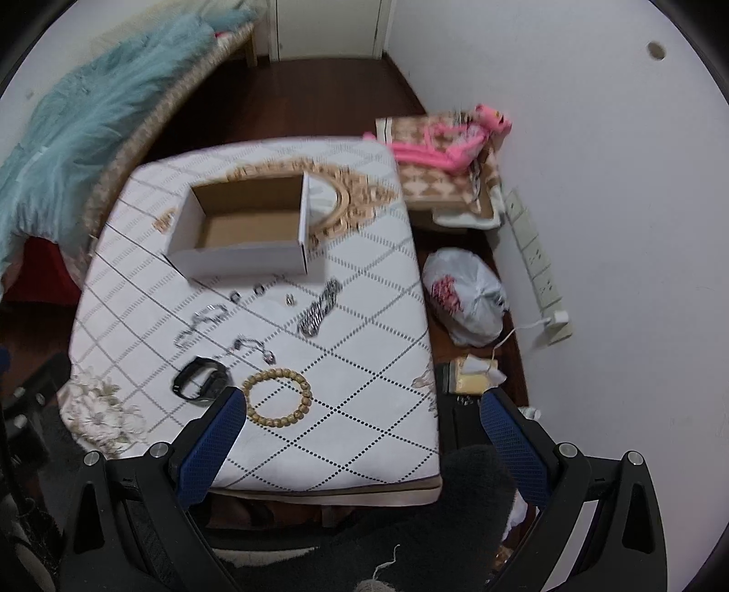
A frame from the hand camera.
Of the pair point (365, 305) and the white bag at (466, 300), the one farther out is the white bag at (466, 300).
Of the pair point (485, 213) and the table at (356, 437), the one farther out is point (485, 213).
Of the pair point (289, 331) and point (289, 93), the one farther out is point (289, 93).
Of the pair point (459, 493) and point (166, 273), the one farther out is point (166, 273).
The straight-line distance between point (289, 93) and the table at (356, 437) is 186.8 cm.
Point (294, 347) has a depth from the camera of 32.3 cm.
The 3D distance between point (289, 331) and the white bag at (466, 300) comes to 49.3 cm.
